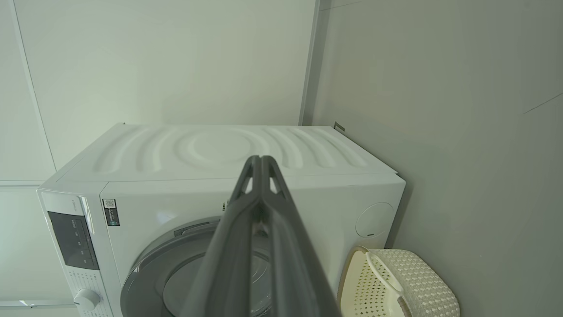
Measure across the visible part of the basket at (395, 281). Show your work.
Real span ≈ 20.8 cm
Endpoints: (340, 281), (443, 281)
Apparent span = 443 − 340 = 103 px
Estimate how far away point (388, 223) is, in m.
0.55
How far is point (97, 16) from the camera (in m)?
0.82
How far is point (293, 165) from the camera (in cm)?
57.8
